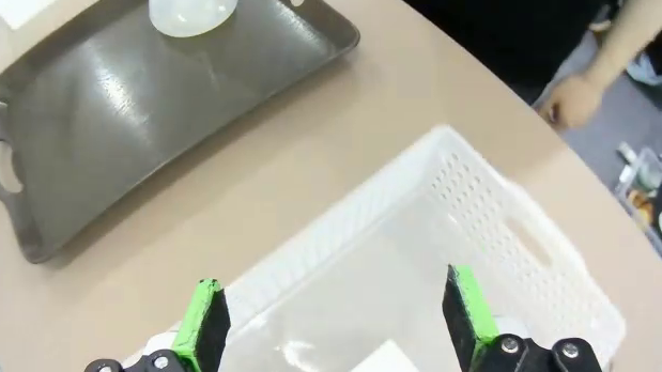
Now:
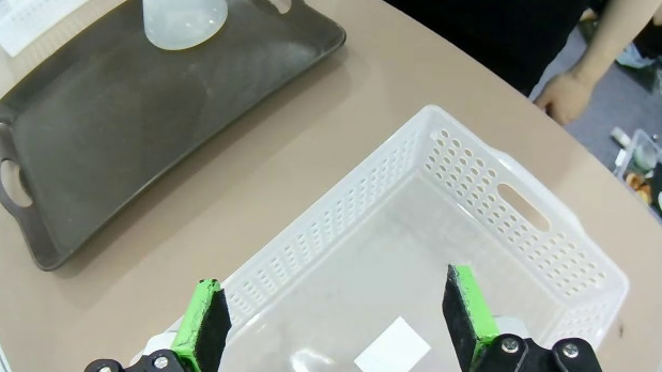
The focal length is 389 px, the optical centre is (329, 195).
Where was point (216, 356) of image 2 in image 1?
on the gripper
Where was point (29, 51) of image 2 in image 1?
[32, 26]
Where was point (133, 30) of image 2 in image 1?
[139, 12]
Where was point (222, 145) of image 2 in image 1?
[222, 144]
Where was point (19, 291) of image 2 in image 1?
[7, 279]
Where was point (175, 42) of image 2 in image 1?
[181, 28]
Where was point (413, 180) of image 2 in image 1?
[417, 197]
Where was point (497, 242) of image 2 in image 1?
[497, 269]
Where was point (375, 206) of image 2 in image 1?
[376, 223]
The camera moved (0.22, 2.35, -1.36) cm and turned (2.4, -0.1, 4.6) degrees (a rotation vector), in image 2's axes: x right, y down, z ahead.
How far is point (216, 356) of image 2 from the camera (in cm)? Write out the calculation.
Same point in image 1: it moves with the camera, so can't triangulate
Estimated depth ≈ 11.8 cm
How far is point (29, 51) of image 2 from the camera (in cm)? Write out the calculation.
Same point in image 1: (32, 26)
Lens distortion: too large to triangulate
Estimated depth ≈ 44.1 cm
